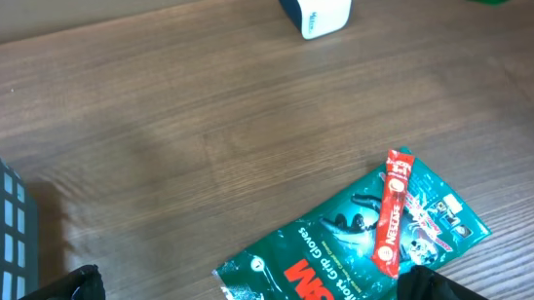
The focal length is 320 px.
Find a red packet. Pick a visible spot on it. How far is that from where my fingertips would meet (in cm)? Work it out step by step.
Where the fingertips would meet: pixel (252, 282), depth ≈ 9.5 cm
Red packet: pixel (386, 256), depth ≈ 34.3 cm
Forward = object depth − fingertip depth = 34.3 − 9.5 = 24.8 cm
Right of the fingertips ≈ 14.3 cm
Down from the fingertips ≈ 6.0 cm
Distance = √(forward² + right² + down²) = √(24.8² + 14.3² + 6.0²) = 29.2 cm
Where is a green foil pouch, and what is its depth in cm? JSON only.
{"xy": [308, 290], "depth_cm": 32.8}
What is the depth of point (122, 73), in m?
0.487
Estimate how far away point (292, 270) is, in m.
0.339
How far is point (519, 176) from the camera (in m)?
0.407
